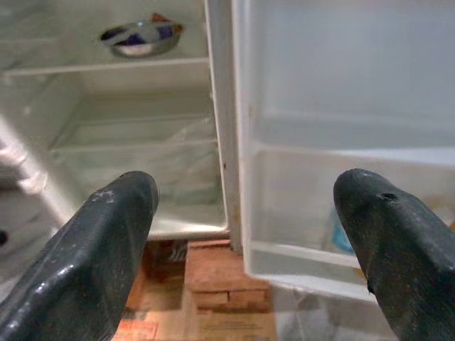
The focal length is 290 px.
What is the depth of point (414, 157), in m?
0.37
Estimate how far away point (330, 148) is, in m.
0.38
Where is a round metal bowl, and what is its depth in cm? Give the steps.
Position in the image: (138, 37)
Endpoints: (106, 45), (181, 32)
Apparent span = sqrt((181 - 106)**2 + (45 - 32)**2) = 76 px
Actual span ~ 14.4 cm
Depth = focal length * actual span / apparent span = 290 * 14.4 / 76 = 54.9 cm
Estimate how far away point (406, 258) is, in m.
0.07
